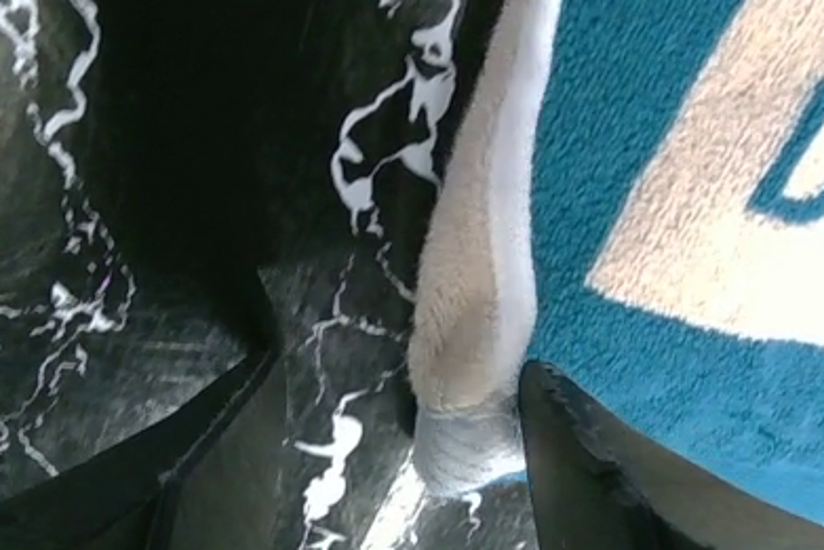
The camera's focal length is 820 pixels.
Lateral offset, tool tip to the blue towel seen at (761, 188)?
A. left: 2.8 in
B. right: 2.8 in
B.

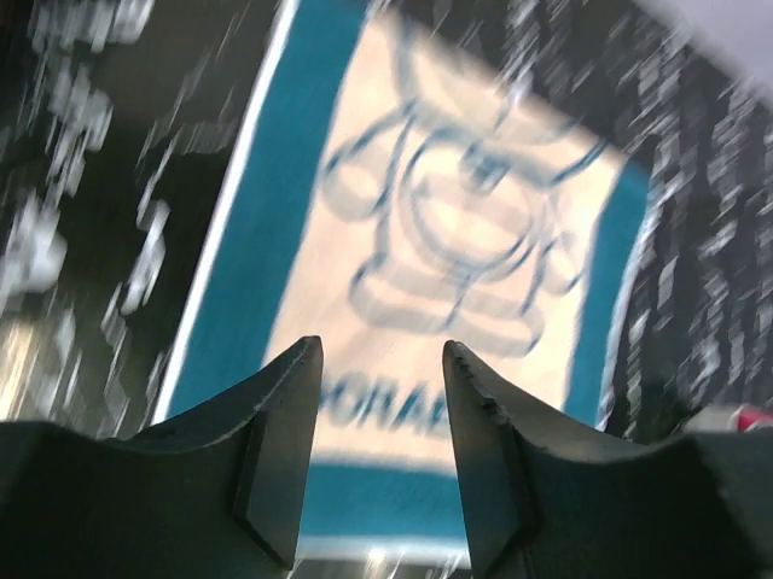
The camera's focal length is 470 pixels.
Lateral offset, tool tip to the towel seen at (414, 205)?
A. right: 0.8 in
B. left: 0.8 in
A.

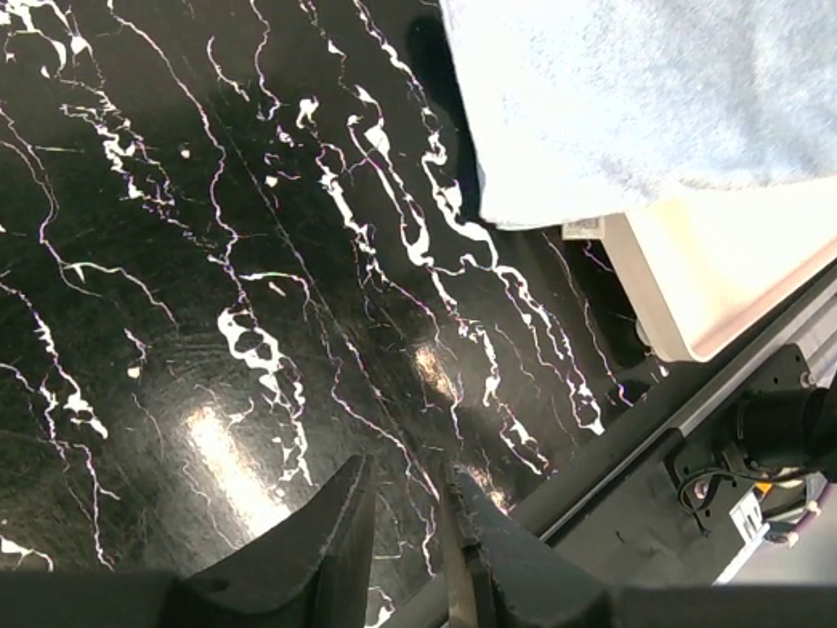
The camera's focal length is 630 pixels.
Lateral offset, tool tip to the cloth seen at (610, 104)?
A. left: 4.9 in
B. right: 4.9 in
B.

